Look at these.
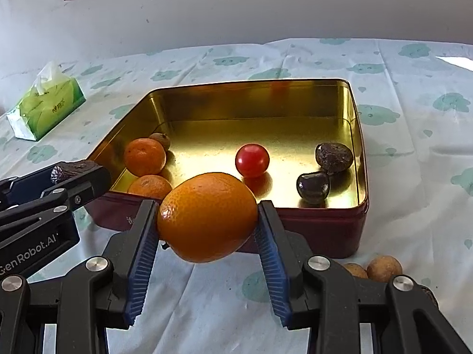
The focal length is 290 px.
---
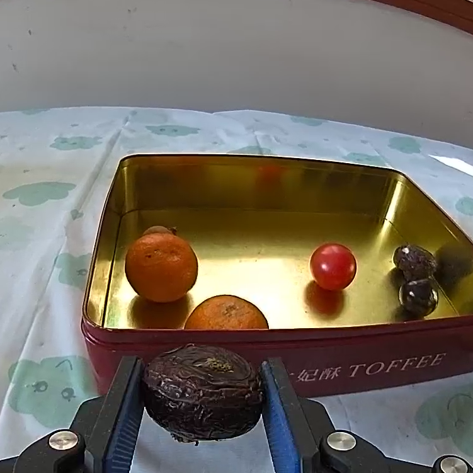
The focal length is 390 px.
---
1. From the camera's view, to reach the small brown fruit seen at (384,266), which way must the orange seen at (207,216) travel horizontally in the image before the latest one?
right
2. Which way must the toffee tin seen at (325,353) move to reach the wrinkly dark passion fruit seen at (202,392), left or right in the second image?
left
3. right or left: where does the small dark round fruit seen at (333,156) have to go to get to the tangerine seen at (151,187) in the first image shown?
left
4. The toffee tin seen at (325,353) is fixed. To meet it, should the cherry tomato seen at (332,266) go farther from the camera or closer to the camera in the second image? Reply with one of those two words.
closer
